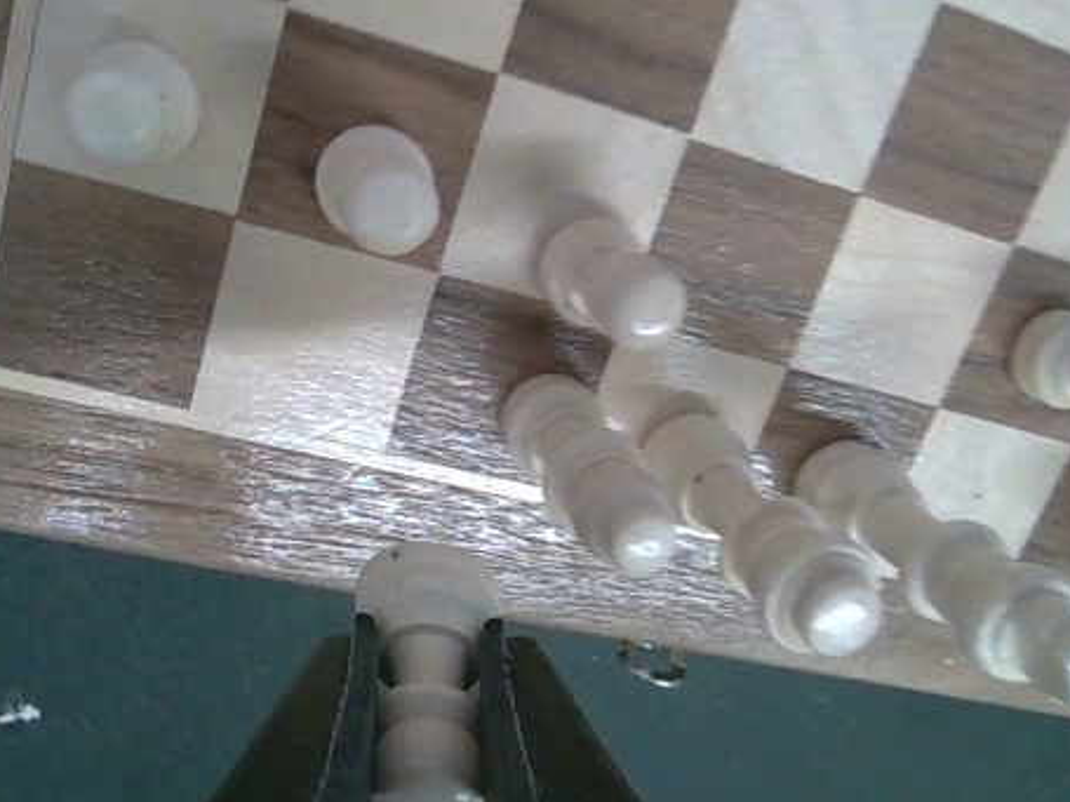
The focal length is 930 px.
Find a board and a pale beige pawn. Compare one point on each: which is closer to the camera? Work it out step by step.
Board: at (838, 38), depth ≈ 13.6 cm
Pale beige pawn: at (1017, 615), depth ≈ 11.5 cm
Depths: 11.5 < 13.6
Closer: pale beige pawn
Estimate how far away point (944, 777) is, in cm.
22.0
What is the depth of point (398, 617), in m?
0.10
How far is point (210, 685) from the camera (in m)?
0.18
